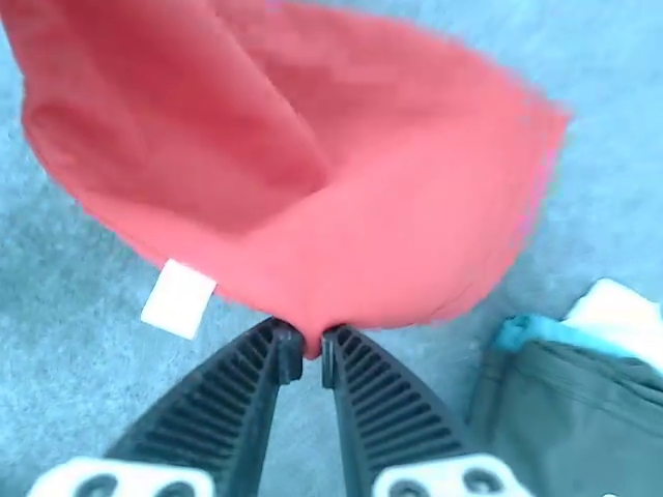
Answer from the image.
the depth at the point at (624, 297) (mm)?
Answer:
Approximately 326 mm
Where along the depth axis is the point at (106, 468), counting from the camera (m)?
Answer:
Approximately 0.073 m
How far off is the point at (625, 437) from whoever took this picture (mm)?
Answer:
Approximately 271 mm
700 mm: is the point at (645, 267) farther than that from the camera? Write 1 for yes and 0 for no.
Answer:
0
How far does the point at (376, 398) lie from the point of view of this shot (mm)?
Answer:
Approximately 98 mm
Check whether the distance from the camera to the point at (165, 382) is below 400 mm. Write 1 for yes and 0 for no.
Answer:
1
